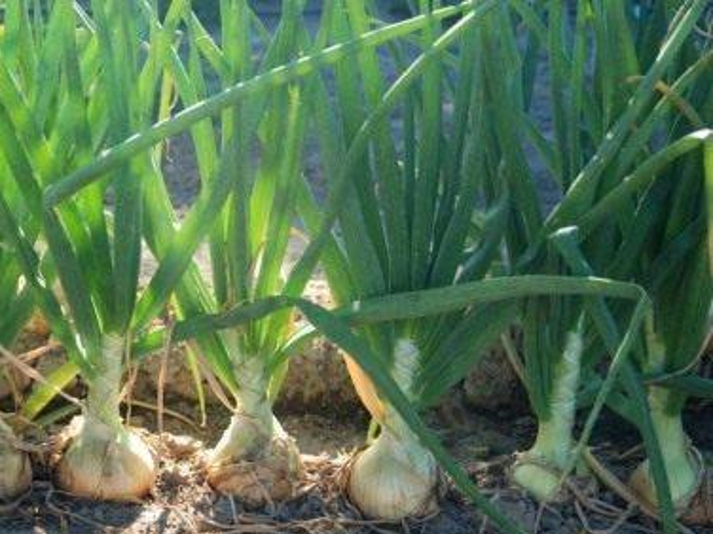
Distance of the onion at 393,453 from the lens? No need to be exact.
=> 1.7 m
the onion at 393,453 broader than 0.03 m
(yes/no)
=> yes
